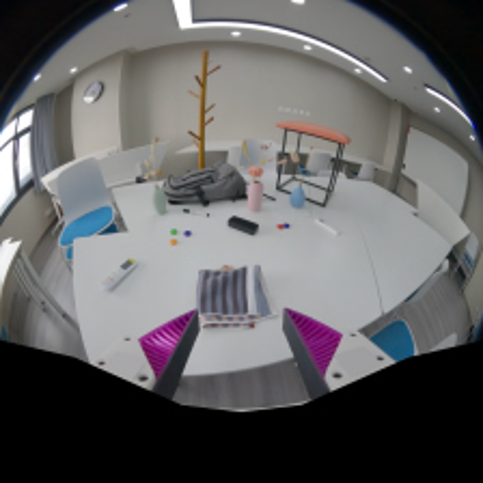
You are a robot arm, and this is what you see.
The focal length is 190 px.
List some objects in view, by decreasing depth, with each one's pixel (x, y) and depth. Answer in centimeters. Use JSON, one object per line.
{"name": "blue white chair", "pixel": [365, 173], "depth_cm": 280.4}
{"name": "blue white chair", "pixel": [320, 164], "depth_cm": 256.8}
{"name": "blue white chair", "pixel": [233, 154], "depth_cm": 209.6}
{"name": "wooden coat rack", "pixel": [201, 98], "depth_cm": 108.0}
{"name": "blue vase", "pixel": [296, 199], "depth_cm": 99.3}
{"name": "gray backpack", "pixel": [218, 182], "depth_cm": 96.9}
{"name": "pink vase", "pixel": [255, 190], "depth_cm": 88.3}
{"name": "green vase", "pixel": [160, 201], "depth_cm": 84.2}
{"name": "white remote control", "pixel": [130, 264], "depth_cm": 58.5}
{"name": "striped folded cloth", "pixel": [236, 298], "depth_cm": 52.3}

